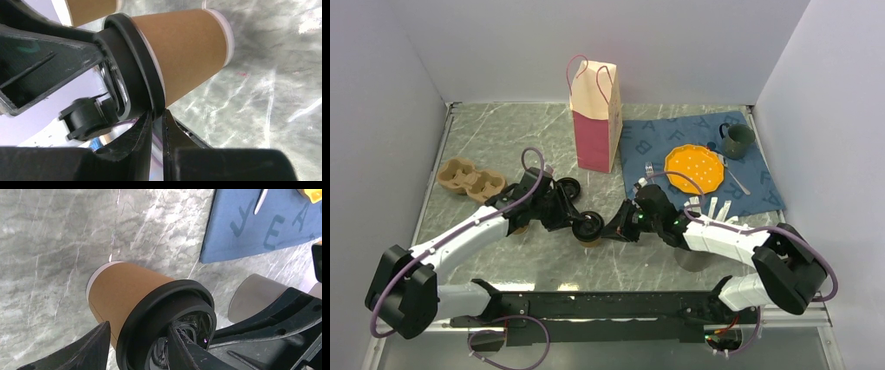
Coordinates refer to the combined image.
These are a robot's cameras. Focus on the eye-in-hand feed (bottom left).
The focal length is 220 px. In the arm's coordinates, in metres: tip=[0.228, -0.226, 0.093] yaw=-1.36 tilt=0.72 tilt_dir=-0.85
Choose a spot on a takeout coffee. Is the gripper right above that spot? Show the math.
Takeout coffee: pixel (130, 292)
Where the gripper would land: (138, 328)
Error right in the picture ≈ 0.009 m, after correcting for the viewing angle (in raw pixels, the point is left of the landing spot)
Error up in the picture ≈ 0.014 m
Picture right, in the arm's axes = (cos(yaw), sin(yaw)) = (cos(-1.36), sin(-1.36)) = (0.209, -0.978)
Picture up, in the arm's axes = (-sin(yaw), cos(yaw)) = (0.978, 0.209)
Move = error right × picture right + error up × picture up = 0.009 × (0.209, -0.978) + 0.014 × (0.978, 0.209) = (0.016, -0.006) m
New position = tip + move = (0.228, -0.226) + (0.016, -0.006) = (0.244, -0.232) m
Length of the move = √(0.016² + (-0.006)²) = 0.017 m
Lined up (within 0.02 m)? 0.017 < 0.02, so yes
